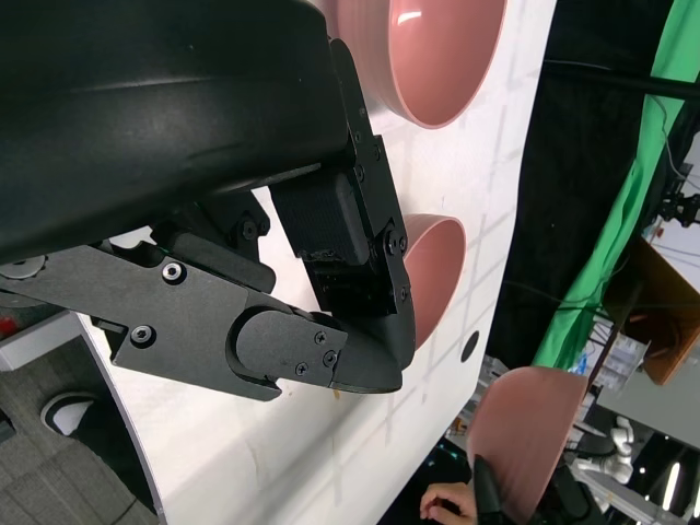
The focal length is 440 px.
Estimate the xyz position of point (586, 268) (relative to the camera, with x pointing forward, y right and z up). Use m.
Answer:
(0.845, 0.453, -0.012)

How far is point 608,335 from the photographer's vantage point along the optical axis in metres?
0.942

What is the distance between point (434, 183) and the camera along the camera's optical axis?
393 millimetres

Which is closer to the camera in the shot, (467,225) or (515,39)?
(515,39)

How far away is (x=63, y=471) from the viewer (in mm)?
1011

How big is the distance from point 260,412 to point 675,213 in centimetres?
121.8

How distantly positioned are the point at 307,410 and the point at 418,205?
202mm

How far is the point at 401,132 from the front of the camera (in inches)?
12.59

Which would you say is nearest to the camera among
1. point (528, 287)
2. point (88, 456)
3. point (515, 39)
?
point (515, 39)

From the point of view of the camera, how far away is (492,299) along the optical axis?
0.698 meters

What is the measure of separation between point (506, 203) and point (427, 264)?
27.1cm

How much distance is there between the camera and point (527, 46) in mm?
431

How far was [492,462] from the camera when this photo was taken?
0.282 meters

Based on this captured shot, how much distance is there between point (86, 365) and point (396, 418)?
0.765 meters

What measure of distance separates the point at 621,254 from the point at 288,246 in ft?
3.693

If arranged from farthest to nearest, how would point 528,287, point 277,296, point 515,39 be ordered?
point 528,287
point 515,39
point 277,296

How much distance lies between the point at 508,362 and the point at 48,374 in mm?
1053

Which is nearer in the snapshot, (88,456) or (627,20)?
(627,20)

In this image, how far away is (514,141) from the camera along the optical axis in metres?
0.507

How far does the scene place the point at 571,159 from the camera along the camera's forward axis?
76.9 centimetres

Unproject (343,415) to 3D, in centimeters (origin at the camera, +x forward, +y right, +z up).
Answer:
(43.0, -1.2, -15.2)

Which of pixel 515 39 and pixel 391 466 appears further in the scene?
pixel 391 466

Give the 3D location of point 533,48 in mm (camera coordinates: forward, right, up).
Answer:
(442, 182, 220)
